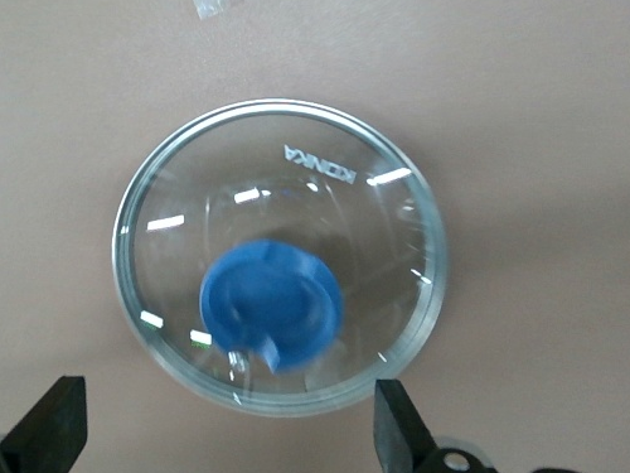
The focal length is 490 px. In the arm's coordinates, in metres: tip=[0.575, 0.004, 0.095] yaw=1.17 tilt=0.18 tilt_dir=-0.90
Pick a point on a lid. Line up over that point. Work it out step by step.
Lid: pixel (280, 251)
Spot straight below the gripper: (257, 287)
Gap right in the image ~ 0.011 m
Gap up in the image ~ 0.018 m
Image right, in the arm's axes = (cos(yaw), sin(yaw)) = (cos(1.17), sin(1.17)) = (0.390, 0.921)
Image up, in the arm's axes = (-sin(yaw), cos(yaw)) = (-0.921, 0.390)
Move = gap right * image right + gap up * image up = 0.011 * (0.390, 0.921) + 0.018 * (-0.921, 0.390) = (-0.012, 0.017) m
Goal = tip + move = (0.575, 0.004) + (-0.012, 0.017) = (0.563, 0.021) m
Distance to move = sqrt((-0.012)**2 + 0.017**2) = 0.021 m
Lined up to begin with (within 0.02 m)? 0.021 >= 0.02, so no
